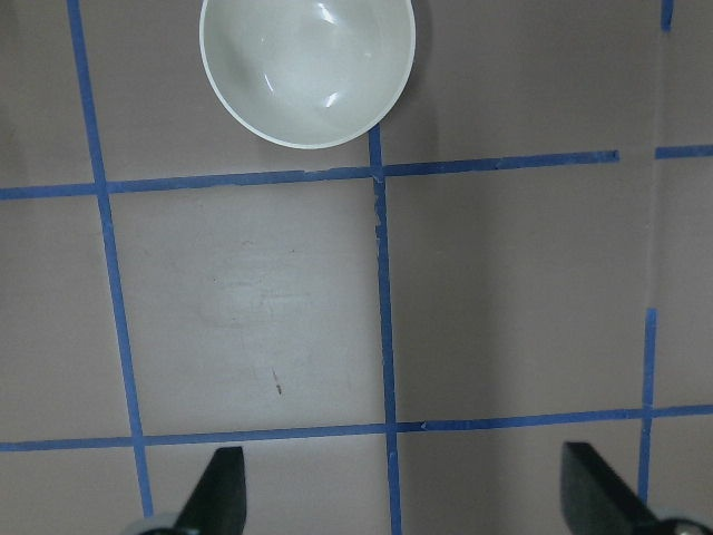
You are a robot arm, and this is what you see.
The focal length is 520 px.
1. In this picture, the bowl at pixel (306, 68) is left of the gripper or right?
I'm going with left.
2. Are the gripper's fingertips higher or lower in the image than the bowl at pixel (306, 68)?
In the image, the gripper's fingertips appear lower than the bowl at pixel (306, 68).
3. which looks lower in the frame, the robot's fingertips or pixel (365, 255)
The robot's fingertips are lower in the frame.
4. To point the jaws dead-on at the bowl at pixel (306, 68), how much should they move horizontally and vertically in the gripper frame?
It's 5.8 cm left and 19.1 cm up in the gripper's frame.
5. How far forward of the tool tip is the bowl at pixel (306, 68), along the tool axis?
28.7 cm more.
